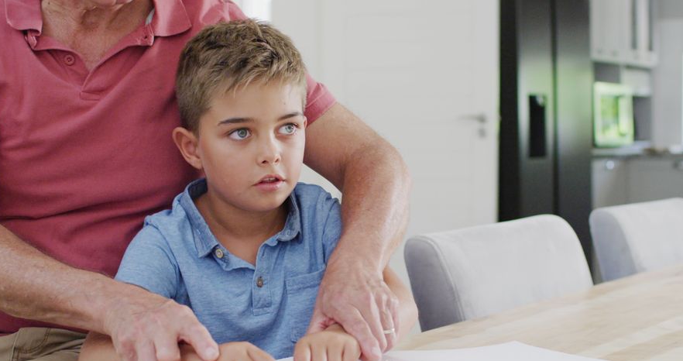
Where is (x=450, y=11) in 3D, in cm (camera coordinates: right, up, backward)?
(49, 77, -419)

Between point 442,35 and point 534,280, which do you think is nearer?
point 534,280

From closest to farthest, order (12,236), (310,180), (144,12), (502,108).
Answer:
1. (12,236)
2. (144,12)
3. (310,180)
4. (502,108)

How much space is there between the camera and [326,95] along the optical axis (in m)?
1.59

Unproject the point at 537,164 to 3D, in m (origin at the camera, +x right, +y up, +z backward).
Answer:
(1.10, 0.09, -5.16)

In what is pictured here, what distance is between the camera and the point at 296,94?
1357 mm

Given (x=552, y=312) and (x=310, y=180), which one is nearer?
(x=552, y=312)

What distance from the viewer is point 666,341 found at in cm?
121

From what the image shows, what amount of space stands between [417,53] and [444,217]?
2.49 feet

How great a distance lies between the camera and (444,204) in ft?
13.9

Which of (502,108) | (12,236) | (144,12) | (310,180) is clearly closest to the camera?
(12,236)

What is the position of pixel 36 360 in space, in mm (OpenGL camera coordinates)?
(-453, -268, -1369)

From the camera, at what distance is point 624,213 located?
2083mm

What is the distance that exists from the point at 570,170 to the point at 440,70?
1550 mm

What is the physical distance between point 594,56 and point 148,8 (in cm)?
492

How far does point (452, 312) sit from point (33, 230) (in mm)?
686

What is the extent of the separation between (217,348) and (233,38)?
0.55 m

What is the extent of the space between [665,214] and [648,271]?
1.30 ft

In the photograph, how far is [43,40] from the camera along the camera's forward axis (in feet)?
4.64

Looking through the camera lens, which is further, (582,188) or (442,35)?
(582,188)

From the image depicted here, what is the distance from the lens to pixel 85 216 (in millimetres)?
1427

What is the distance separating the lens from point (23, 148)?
1.41 m

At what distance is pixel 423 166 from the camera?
166 inches
